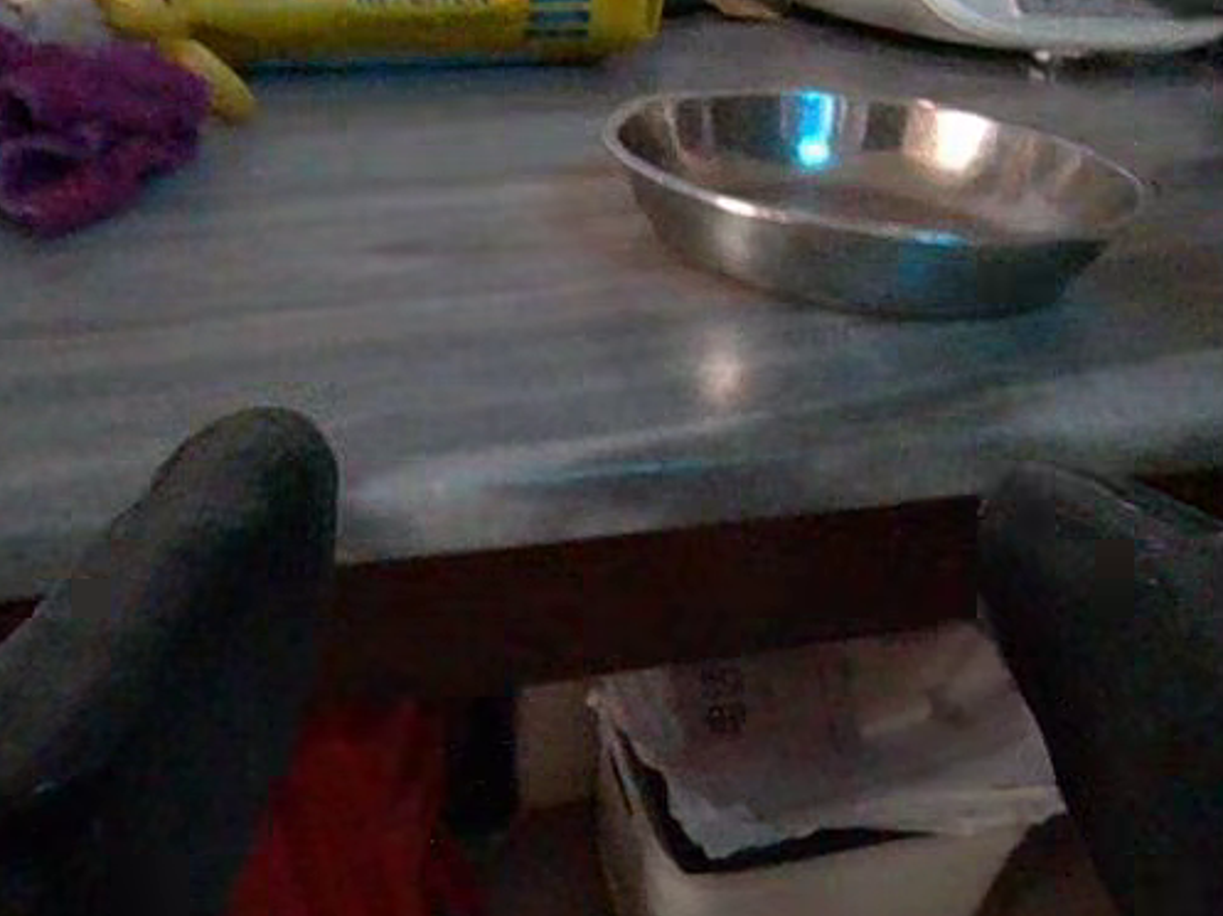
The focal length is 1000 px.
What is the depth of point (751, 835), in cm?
63.8
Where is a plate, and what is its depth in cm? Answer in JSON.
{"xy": [864, 200], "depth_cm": 32.7}
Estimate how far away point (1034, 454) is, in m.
0.22
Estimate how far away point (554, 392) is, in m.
0.22
